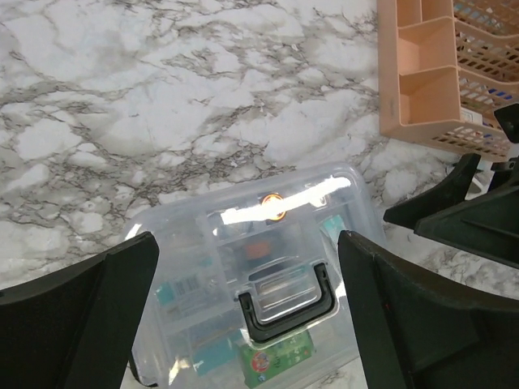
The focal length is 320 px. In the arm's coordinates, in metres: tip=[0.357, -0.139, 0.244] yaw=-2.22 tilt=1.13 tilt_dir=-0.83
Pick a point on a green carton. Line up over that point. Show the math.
Green carton: pixel (262, 365)
Going straight down, the gripper lands at: (207, 250)
Error right in the image ~ 0.046 m
Error up in the image ~ -0.086 m
Image right, in the arm's axes = (cos(yaw), sin(yaw)) = (cos(-2.22), sin(-2.22)) = (-0.605, -0.797)
Image up, in the arm's axes = (-sin(yaw), cos(yaw)) = (0.797, -0.605)
Move = error right * image right + error up * image up = 0.046 * (-0.605, -0.797) + (-0.086) * (0.797, -0.605) = (-0.096, 0.015) m
Goal = tip + move = (0.357, -0.139) + (-0.096, 0.015) = (0.261, -0.124) m
Distance to move = sqrt((-0.096)**2 + 0.015**2) = 0.097 m
Lined up already (within 0.02 m)? 0.097 >= 0.02, so no
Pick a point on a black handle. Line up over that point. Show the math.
Black handle: pixel (262, 332)
Going straight down, the gripper lands at: (207, 250)
Error right in the image ~ 0.044 m
Error up in the image ~ -0.061 m
Image right, in the arm's axes = (cos(yaw), sin(yaw)) = (cos(-2.22), sin(-2.22)) = (-0.605, -0.797)
Image up, in the arm's axes = (-sin(yaw), cos(yaw)) = (0.797, -0.605)
Move = error right * image right + error up * image up = 0.044 * (-0.605, -0.797) + (-0.061) * (0.797, -0.605) = (-0.075, 0.002) m
Goal = tip + move = (0.357, -0.139) + (-0.075, 0.002) = (0.282, -0.137) m
Distance to move = sqrt((-0.075)**2 + 0.002**2) = 0.075 m
Lined up already (within 0.02 m)? 0.075 >= 0.02, so no
